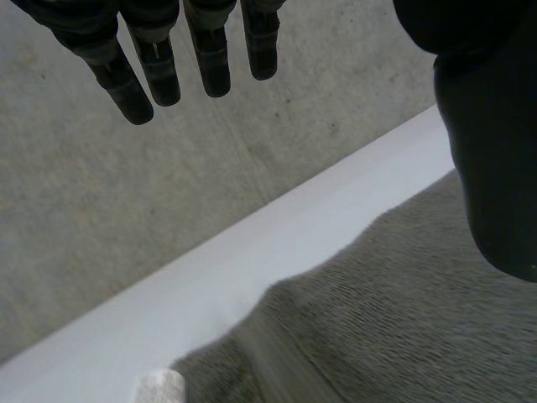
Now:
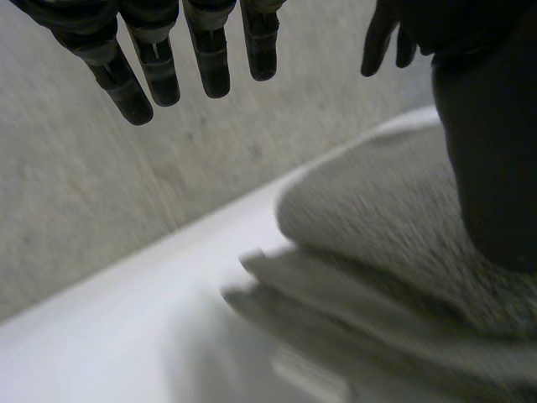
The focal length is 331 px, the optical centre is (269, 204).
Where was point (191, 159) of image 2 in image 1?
[279, 137]
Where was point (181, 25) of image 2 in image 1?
hidden
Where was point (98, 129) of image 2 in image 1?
[202, 114]
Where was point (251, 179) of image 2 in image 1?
[330, 153]
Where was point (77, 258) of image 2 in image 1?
[190, 227]
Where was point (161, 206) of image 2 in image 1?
[255, 180]
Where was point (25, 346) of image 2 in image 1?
[181, 294]
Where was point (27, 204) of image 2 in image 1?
[150, 182]
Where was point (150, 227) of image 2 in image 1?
[247, 199]
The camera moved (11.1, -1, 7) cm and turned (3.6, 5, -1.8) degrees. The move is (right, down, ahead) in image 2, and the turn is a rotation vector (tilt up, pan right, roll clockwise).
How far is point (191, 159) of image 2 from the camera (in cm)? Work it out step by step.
In image 1: (279, 137)
Lens distortion: small
Corrected for the turn = (279, 137) rotated by (-3.6, -5, 1.8) degrees = (252, 158)
Shift in x = 252 - 191 = 61 px
Pixels from centre = 252 - 269 = -17 px
Depth = (focal length * move right - pixels from centre * move ahead) / shift = (331 * 11.1 - (-17) * 7) / 61 = (3674.1 - (-119)) / 61 = 3793.1 / 61 = 62.2 cm
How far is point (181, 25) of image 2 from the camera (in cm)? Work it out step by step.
In image 1: hidden, so can't triangulate
Depth: about 60.2 cm
